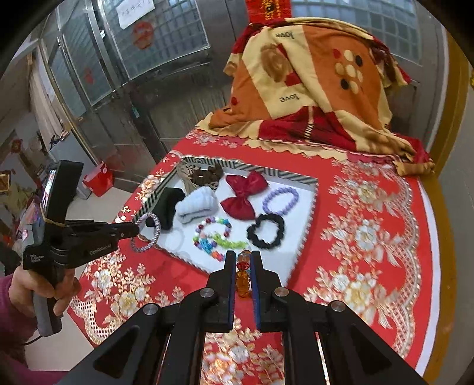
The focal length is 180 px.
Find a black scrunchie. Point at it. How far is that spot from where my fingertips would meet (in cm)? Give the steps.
Where the fingertips would meet: pixel (240, 260), depth: about 12.9 cm
Black scrunchie: pixel (275, 218), depth: about 30.6 cm
Forward = object depth - fingertip depth = 30.6 - 12.9 = 17.7 cm
Right of the fingertips: about 6.1 cm
Down from the fingertips: about -2.2 cm
Distance = sqrt(forward^2 + right^2 + down^2) = sqrt(17.7^2 + 6.1^2 + (-2.2)^2) = 18.9 cm
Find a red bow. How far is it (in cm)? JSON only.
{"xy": [237, 207], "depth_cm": 33.7}
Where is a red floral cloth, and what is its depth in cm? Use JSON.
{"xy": [366, 256], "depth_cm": 24.6}
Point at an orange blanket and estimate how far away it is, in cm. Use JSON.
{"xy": [311, 79], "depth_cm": 39.4}
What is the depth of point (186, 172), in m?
0.41
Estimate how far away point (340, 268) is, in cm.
24.7
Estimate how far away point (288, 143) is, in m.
0.45
